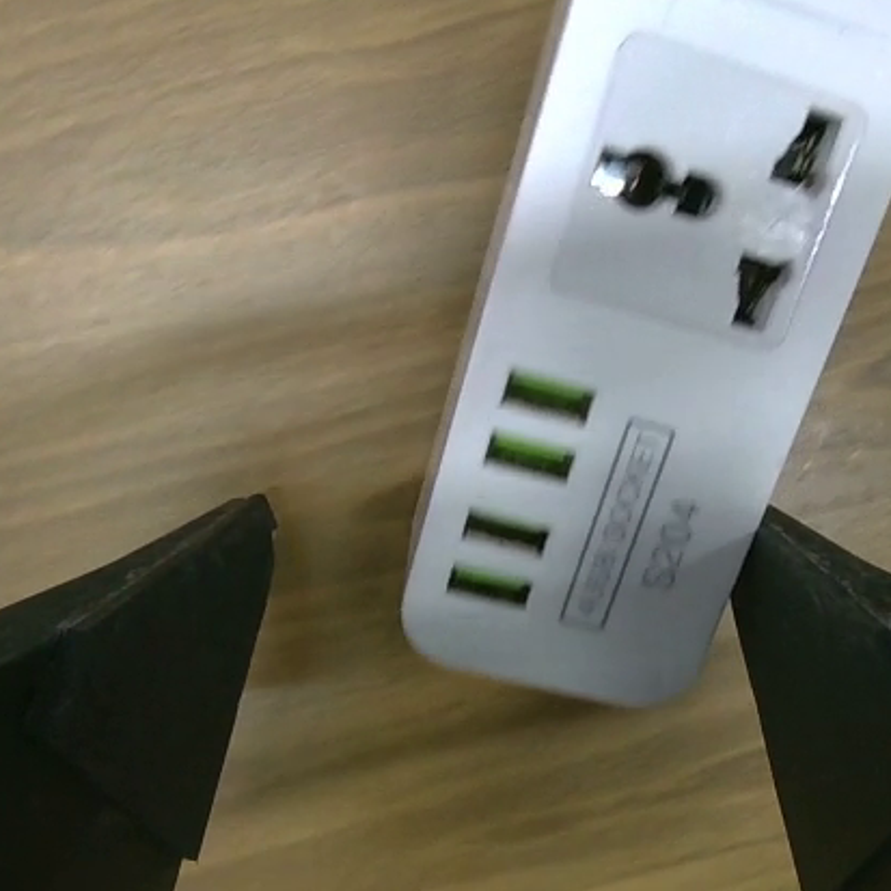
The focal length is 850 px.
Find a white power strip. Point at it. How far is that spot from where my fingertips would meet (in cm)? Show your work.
Where the fingertips would meet: pixel (497, 516), depth ≈ 14.9 cm
White power strip: pixel (751, 46), depth ≈ 10.5 cm
Forward = object depth - fingertip depth = 10.5 - 14.9 = -4.4 cm
Right of the fingertips ≈ 3.4 cm
Down from the fingertips ≈ -6.3 cm
Total distance = √(forward² + right² + down²) = √((-4.4)² + 3.4² + (-6.3)²) = 8.4 cm
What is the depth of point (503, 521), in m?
0.12
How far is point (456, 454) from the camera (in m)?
0.12
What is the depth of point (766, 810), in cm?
17.4
